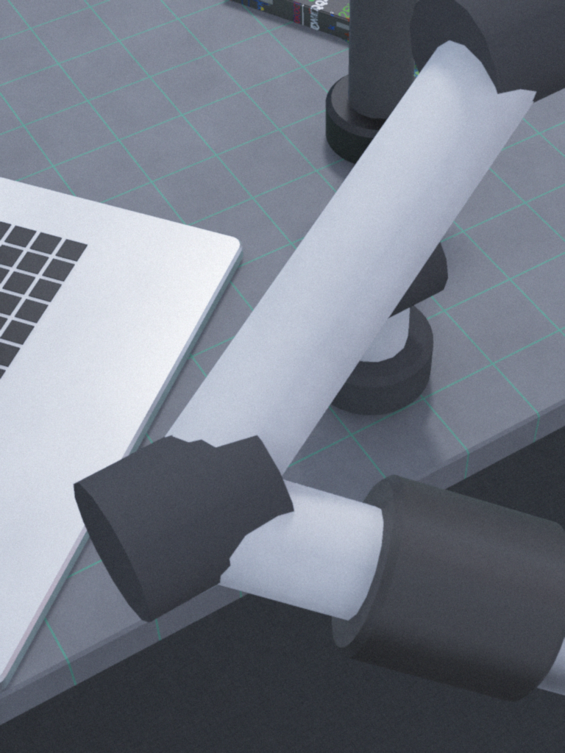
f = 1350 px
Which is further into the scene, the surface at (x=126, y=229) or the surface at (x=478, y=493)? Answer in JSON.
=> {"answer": "surface at (x=478, y=493)"}
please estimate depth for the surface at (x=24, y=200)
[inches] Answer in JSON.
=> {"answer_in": 36.3}
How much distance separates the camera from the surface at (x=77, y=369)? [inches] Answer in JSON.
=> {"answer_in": 32.5}
